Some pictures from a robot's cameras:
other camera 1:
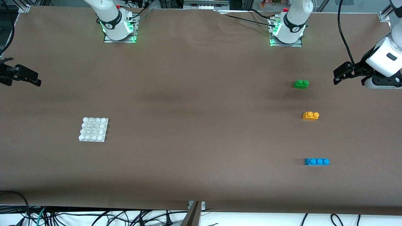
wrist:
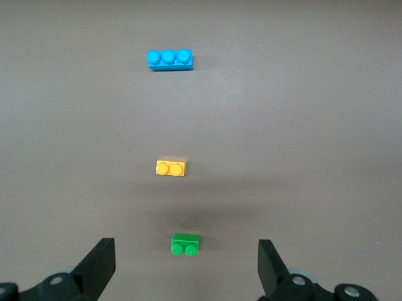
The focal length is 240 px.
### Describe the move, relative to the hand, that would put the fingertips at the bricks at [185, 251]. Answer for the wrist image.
Left 30 millimetres, down 195 millimetres and forward 370 millimetres

